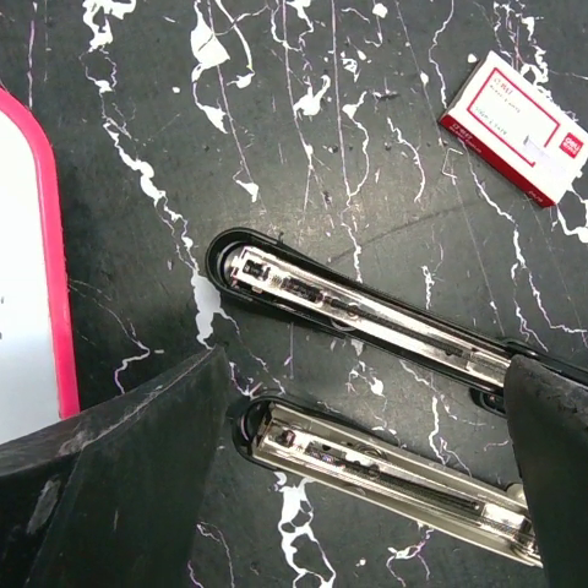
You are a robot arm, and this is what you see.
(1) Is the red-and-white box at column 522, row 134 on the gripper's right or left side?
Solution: With the gripper as reference, the red-and-white box at column 522, row 134 sits to the right.
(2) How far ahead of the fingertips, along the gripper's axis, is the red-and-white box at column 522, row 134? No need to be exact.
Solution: The axial distance from the jaws to the red-and-white box at column 522, row 134 is 0.14m.
